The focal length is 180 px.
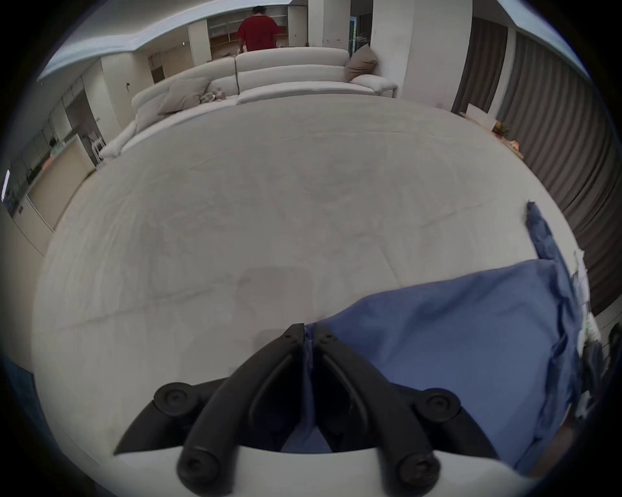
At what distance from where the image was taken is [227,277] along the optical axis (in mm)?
129

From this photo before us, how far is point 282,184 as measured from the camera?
0.605 feet

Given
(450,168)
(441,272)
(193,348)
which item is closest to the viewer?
(193,348)

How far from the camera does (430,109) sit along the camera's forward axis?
0.517 meters

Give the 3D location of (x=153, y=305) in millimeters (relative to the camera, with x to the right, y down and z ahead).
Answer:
(-134, 48, 113)

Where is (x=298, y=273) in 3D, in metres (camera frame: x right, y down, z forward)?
(-0.009, 0.017, 0.132)

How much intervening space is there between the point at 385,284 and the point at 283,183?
0.461ft

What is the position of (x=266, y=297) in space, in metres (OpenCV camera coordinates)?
(-0.031, 0.033, 0.122)

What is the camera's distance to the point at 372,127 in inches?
11.39

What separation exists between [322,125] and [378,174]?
0.171 m

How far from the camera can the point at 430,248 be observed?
0.476 feet

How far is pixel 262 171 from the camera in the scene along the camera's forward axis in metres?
0.198

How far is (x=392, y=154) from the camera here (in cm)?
23.1

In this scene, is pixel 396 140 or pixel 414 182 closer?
pixel 414 182

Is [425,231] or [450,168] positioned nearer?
[425,231]

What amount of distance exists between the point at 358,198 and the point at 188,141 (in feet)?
1.209

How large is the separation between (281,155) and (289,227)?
0.414 feet

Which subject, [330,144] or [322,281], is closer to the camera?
[322,281]

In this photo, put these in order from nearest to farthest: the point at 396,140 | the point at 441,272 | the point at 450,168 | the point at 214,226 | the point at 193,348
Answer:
the point at 193,348, the point at 441,272, the point at 214,226, the point at 450,168, the point at 396,140

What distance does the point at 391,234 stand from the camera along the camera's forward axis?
0.152 metres

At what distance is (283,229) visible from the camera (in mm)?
153

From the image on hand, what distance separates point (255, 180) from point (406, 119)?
0.434 m

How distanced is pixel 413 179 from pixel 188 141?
416 millimetres
